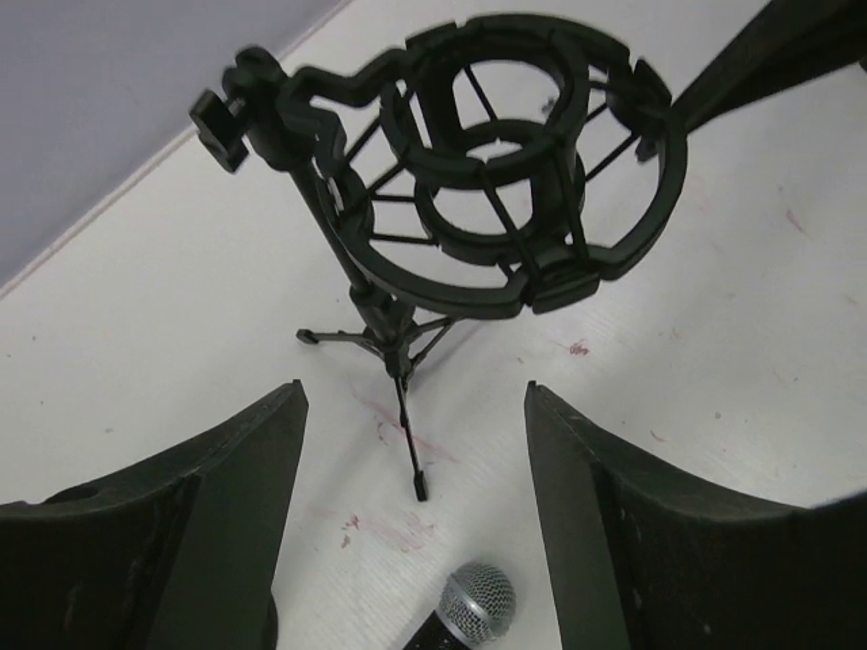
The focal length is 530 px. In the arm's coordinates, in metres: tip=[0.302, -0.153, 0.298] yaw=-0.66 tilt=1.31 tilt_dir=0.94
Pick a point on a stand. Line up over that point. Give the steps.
Stand: pixel (394, 360)
Going straight down, the gripper lands at: (468, 510)
Gap right in the image ≈ -0.044 m
Gap up in the image ≈ 0.090 m
Image right, in the arm's axes = (cos(yaw), sin(yaw)) = (cos(-0.66), sin(-0.66)) = (0.790, -0.613)
Image up, in the arm's axes = (-sin(yaw), cos(yaw)) = (0.613, 0.790)
Move = gap right * image right + gap up * image up = -0.044 * (0.790, -0.613) + 0.090 * (0.613, 0.790) = (0.020, 0.098) m
New position = tip + move = (0.302, -0.153) + (0.020, 0.098) = (0.322, -0.055) m
Length of the move = sqrt(0.020^2 + 0.098^2) = 0.100 m
Lined up to begin with (within 0.02 m)? 0.100 >= 0.02, so no
